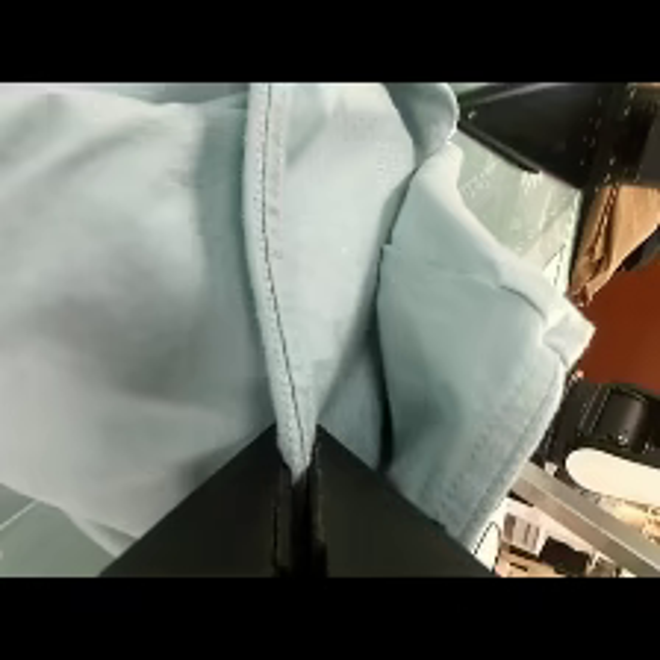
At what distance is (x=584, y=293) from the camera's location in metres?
0.950

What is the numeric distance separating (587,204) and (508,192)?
313 mm

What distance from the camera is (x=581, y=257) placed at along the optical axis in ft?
2.936

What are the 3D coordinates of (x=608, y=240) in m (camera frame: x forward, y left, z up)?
(0.917, -0.390, 0.132)

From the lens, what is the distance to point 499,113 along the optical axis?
495 millimetres

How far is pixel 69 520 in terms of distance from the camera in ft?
0.848

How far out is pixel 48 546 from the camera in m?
0.255

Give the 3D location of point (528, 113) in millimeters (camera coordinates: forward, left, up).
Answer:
(547, -171, 177)

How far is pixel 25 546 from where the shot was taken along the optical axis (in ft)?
0.805

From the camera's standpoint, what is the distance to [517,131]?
0.538 metres

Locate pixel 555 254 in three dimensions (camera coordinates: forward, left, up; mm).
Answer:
(792, -277, 97)

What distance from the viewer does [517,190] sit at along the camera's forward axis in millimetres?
601

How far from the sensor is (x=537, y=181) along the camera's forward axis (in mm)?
643

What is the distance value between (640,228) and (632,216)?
0.148 ft
